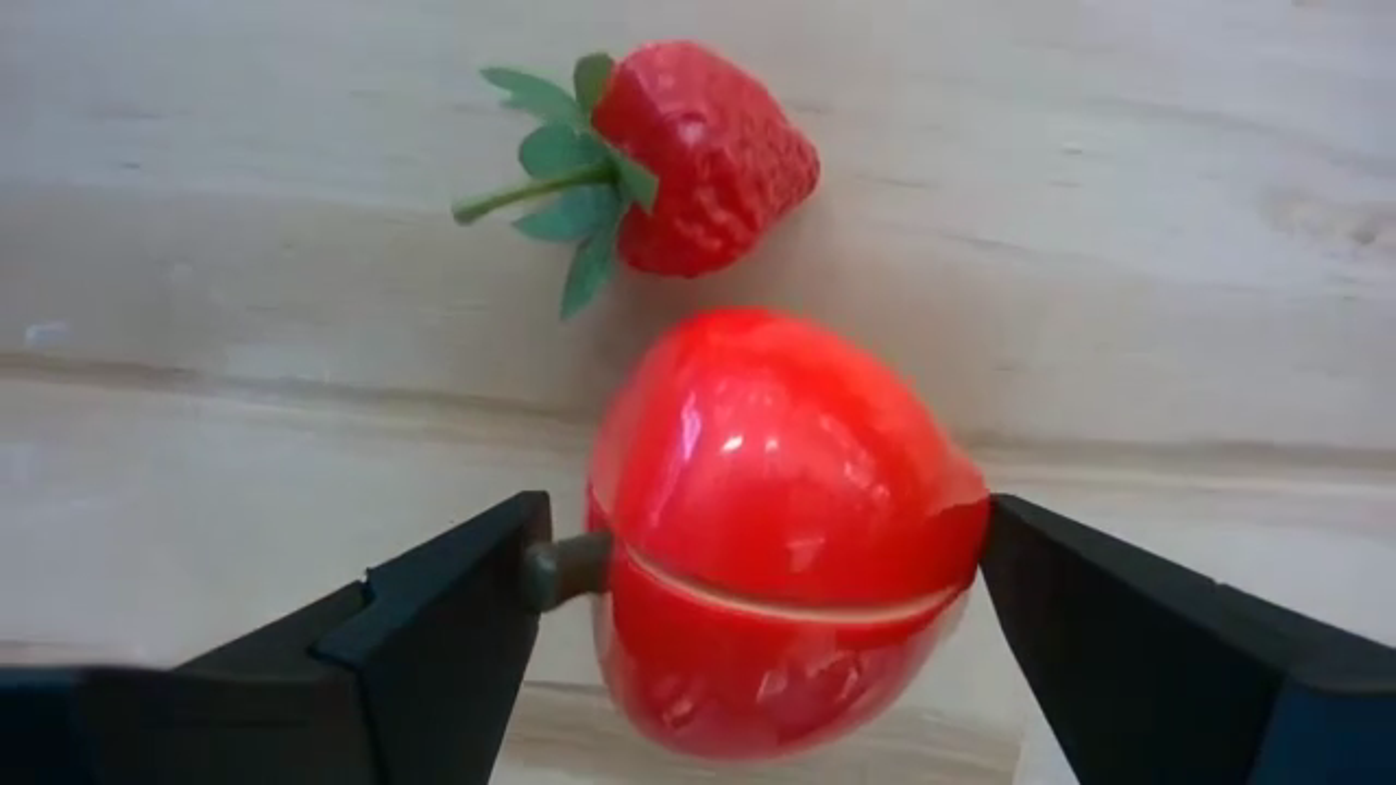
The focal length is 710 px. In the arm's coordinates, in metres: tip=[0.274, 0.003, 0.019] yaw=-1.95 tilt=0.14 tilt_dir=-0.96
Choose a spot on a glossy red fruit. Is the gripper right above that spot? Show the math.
Glossy red fruit: pixel (792, 498)
Where the gripper would land: (769, 523)
Gap right in the picture ≈ -0.001 m
Gap up in the picture ≈ 0.014 m
Picture right, in the arm's axes = (cos(yaw), sin(yaw)) = (cos(-1.95), sin(-1.95)) = (-0.370, -0.929)
Picture up, in the arm's axes = (-sin(yaw), cos(yaw)) = (0.929, -0.370)
Move = gap right * picture right + gap up * picture up = -0.001 * (-0.370, -0.929) + 0.014 * (0.929, -0.370) = (0.013, -0.004) m
Goal = tip + move = (0.274, 0.003) + (0.013, -0.004) = (0.287, -0.001) m
Length of the move = sqrt(0.013^2 + (-0.004)^2) = 0.014 m
Lined up (within 0.02 m)? 0.014 < 0.02, so yes
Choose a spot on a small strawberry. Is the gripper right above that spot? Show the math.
Small strawberry: pixel (670, 155)
Where the gripper would land: (769, 523)
Gap right in the picture ≈ -0.015 m
Gap up in the picture ≈ 0.053 m
Picture right, in the arm's axes = (cos(yaw), sin(yaw)) = (cos(-1.95), sin(-1.95)) = (-0.370, -0.929)
Picture up, in the arm's axes = (-sin(yaw), cos(yaw)) = (0.929, -0.370)
Move = gap right * picture right + gap up * picture up = -0.015 * (-0.370, -0.929) + 0.053 * (0.929, -0.370) = (0.055, -0.006) m
Goal = tip + move = (0.274, 0.003) + (0.055, -0.006) = (0.329, -0.003) m
Length of the move = sqrt(0.055^2 + (-0.006)^2) = 0.055 m
Lined up (within 0.02 m)? 0.055 >= 0.02, so no
